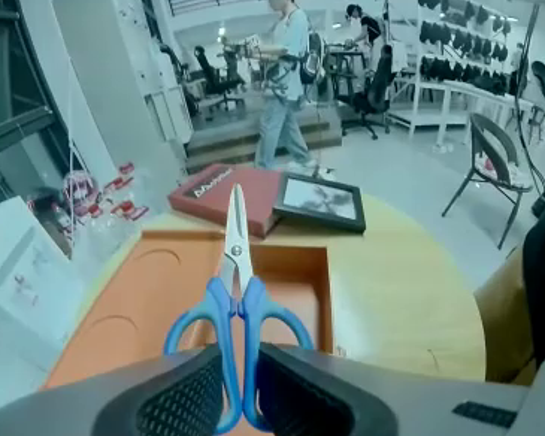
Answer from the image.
Question: Report the depth value at point (x=221, y=106).
(1) 376 cm (2) 665 cm
Answer: (1)

Question: Say how much deeper point (x=426, y=159) sits than point (x=397, y=199).
(1) 28 cm (2) 48 cm (3) 16 cm (4) 81 cm
Answer: (2)

Question: Estimate the camera's range to point (x=42, y=163).
(1) 85 cm (2) 123 cm (3) 180 cm
Answer: (2)

Question: How far from point (x=411, y=147) is point (x=397, y=199)?
(1) 226 cm (2) 113 cm
Answer: (2)

Question: quick check: point (x=147, y=139) or point (x=317, y=173) closer to cam?
(1) point (x=147, y=139) (2) point (x=317, y=173)
Answer: (1)

Question: Estimate depth: point (x=411, y=147).
(1) 112 cm (2) 242 cm (3) 51 cm (4) 524 cm
Answer: (2)

Question: Roughly how far is point (x=147, y=139) from point (x=42, y=163) in the actual scene?
(1) 93 cm (2) 63 cm
Answer: (1)

